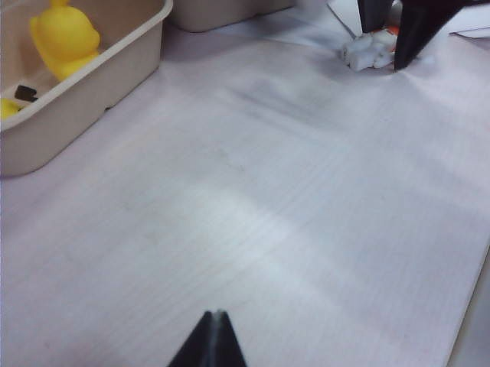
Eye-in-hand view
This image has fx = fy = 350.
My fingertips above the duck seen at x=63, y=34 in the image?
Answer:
No.
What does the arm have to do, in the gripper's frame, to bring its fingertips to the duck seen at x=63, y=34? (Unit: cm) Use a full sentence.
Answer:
My fingers reach the duck seen at x=63, y=34 once I move 11.5 centimeters left, 5.5 centimeters up and 18.1 centimeters forward.
